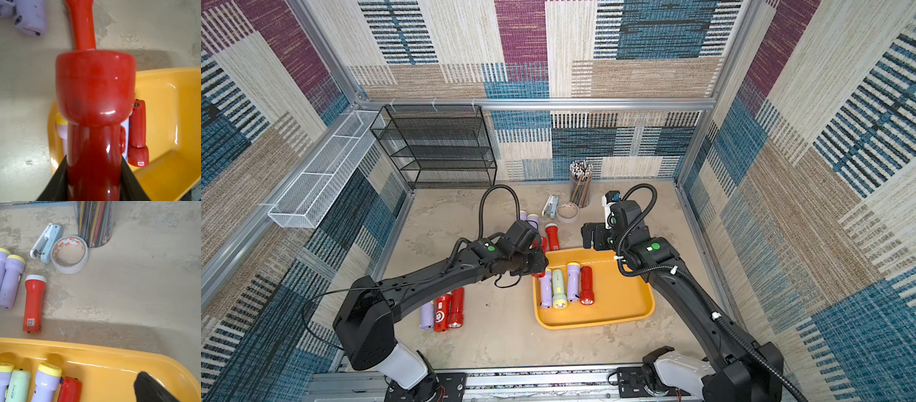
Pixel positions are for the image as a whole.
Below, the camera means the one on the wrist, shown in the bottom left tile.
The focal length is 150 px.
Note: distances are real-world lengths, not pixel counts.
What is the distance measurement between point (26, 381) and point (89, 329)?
6.04 inches

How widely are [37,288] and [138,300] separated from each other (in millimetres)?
215

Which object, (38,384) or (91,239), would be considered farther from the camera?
(91,239)

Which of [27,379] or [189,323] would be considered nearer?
[27,379]

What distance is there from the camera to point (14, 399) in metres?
0.246

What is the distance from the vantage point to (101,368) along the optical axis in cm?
30.5

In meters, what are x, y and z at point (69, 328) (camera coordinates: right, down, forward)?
(-0.067, 0.054, 0.329)

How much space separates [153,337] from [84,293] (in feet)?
0.506

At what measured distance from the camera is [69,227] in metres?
0.417

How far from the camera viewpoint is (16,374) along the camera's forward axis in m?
0.260

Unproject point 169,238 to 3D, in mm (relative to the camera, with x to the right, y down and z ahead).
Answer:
(152, -135, 401)

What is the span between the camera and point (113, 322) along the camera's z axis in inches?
13.19

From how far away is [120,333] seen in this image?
1.076ft

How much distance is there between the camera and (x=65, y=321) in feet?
1.092

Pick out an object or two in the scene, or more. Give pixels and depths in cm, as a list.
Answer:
- red flashlight [34, 304]: 31.2 cm

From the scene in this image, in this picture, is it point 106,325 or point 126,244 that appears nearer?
point 106,325

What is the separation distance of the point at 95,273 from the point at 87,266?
0.026 metres

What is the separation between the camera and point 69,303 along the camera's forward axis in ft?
1.135
